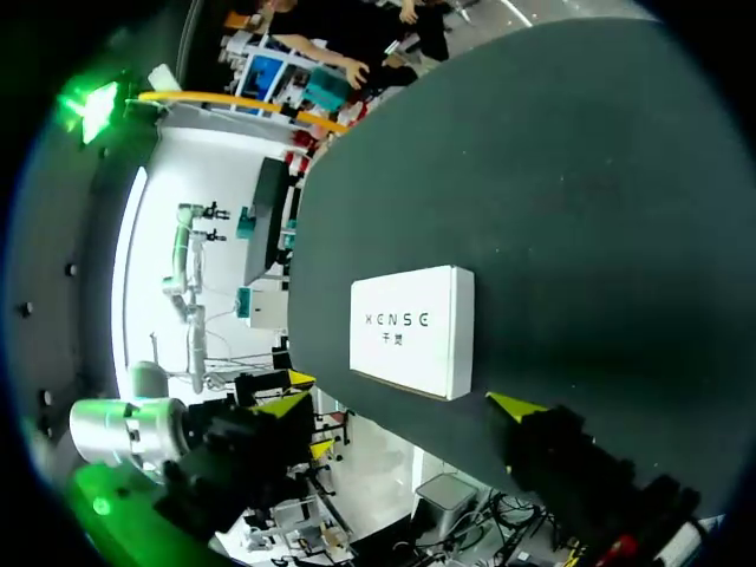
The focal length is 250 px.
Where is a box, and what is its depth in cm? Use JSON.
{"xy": [410, 324], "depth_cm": 30.1}
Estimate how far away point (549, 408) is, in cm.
19.7
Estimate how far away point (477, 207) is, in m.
0.276
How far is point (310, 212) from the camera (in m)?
0.721
